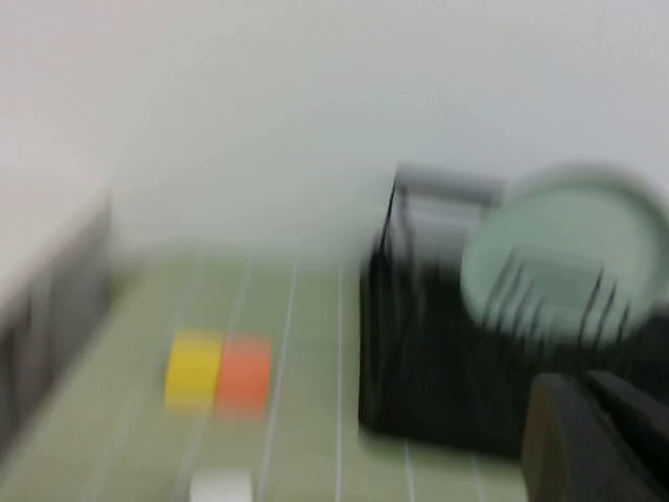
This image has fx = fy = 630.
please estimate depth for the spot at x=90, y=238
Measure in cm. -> 68.1
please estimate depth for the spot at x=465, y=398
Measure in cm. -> 53.1
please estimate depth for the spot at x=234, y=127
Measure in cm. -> 66.0
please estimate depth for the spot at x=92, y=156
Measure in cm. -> 68.0
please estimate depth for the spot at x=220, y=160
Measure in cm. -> 67.8
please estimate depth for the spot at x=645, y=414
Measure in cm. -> 9.4
